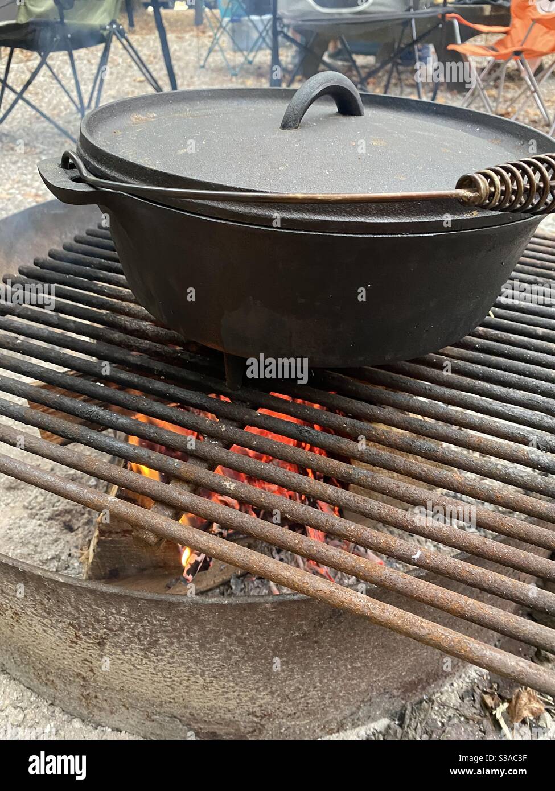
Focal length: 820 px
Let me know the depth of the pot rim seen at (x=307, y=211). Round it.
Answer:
51 centimeters
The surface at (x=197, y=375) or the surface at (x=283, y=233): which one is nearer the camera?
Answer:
the surface at (x=283, y=233)
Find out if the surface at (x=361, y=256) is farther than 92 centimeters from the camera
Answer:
no
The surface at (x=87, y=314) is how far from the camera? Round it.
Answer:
74 centimeters
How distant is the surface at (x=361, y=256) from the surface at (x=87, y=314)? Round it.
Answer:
31 centimeters
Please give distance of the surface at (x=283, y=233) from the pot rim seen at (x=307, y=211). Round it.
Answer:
2 centimeters
